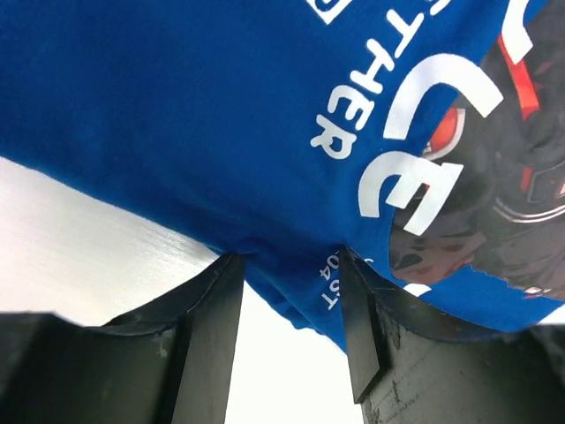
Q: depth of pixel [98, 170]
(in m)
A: approximately 0.119 m
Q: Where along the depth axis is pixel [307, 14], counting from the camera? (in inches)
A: approximately 3.9 in
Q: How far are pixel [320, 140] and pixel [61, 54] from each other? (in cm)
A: approximately 8.3 cm
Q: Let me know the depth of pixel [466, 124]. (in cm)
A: approximately 11.7 cm
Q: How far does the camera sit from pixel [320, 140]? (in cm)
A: approximately 11.8 cm
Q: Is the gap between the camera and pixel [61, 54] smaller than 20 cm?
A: yes
